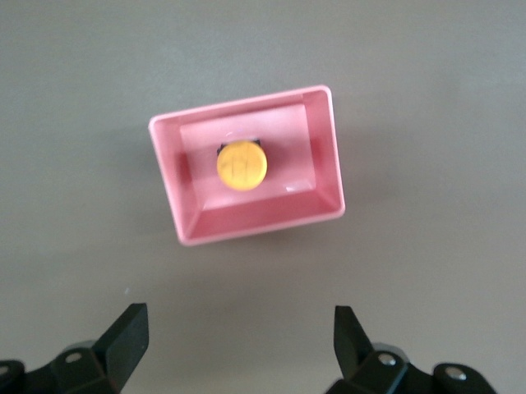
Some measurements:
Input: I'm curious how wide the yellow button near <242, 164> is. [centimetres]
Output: 3.9 centimetres
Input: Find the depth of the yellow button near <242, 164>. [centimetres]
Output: 24.7 centimetres
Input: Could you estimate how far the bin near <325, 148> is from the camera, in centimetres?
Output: 28.6 centimetres
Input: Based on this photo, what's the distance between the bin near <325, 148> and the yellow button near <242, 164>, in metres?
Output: 0.084 metres
